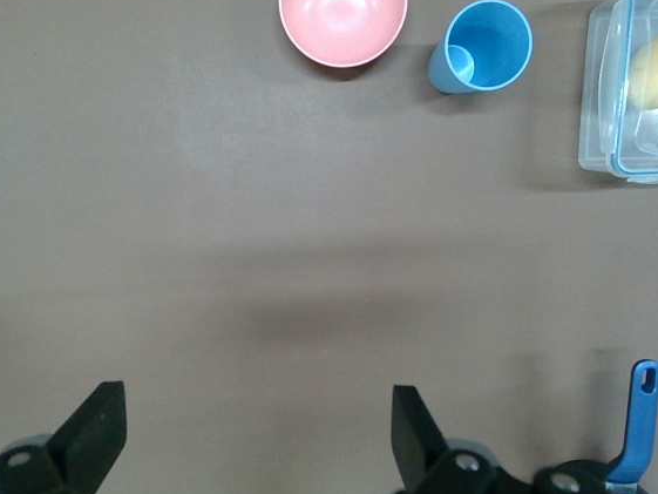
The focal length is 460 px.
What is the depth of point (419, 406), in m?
0.132
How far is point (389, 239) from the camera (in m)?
0.561
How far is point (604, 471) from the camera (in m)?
0.539
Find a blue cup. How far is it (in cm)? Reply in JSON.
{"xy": [486, 47], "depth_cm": 49.1}
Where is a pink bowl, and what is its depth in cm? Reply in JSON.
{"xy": [341, 2], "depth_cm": 51.3}
